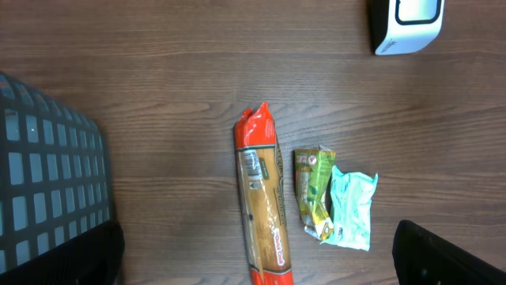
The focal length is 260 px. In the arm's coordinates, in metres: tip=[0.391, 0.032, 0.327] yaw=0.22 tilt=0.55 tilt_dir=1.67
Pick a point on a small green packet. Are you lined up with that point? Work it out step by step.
Small green packet: pixel (314, 190)
Spot straight below the gripper: (239, 182)
Error right in the image ≈ 0.108 m
Error up in the image ≈ -0.009 m
Image right, in the arm's axes = (cos(yaw), sin(yaw)) = (cos(0.22), sin(0.22)) = (0.976, 0.218)
Image up, in the arm's axes = (-sin(yaw), cos(yaw)) = (-0.218, 0.976)
Move = error right × image right + error up × image up = 0.108 × (0.976, 0.218) + (-0.009) × (-0.218, 0.976) = (0.107, 0.015) m
Goal = tip + move = (0.391, 0.032) + (0.107, 0.015) = (0.498, 0.047) m
Distance to move = √(0.107² + 0.015²) = 0.108 m
Lined up (within 0.02 m)? 0.108 ≥ 0.02, so no
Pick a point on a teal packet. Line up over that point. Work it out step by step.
Teal packet: pixel (350, 210)
Spot straight below the gripper: (239, 182)
Error right in the image ≈ 0.178 m
Error up in the image ≈ -0.043 m
Image right, in the arm's axes = (cos(yaw), sin(yaw)) = (cos(0.22), sin(0.22)) = (0.976, 0.218)
Image up, in the arm's axes = (-sin(yaw), cos(yaw)) = (-0.218, 0.976)
Move = error right × image right + error up × image up = 0.178 × (0.976, 0.218) + (-0.043) × (-0.218, 0.976) = (0.183, -0.003) m
Goal = tip + move = (0.391, 0.032) + (0.183, -0.003) = (0.574, 0.029) m
Distance to move = √(0.183² + (-0.003)²) = 0.183 m
Already lined up (within 0.02 m)? 0.183 ≥ 0.02, so no
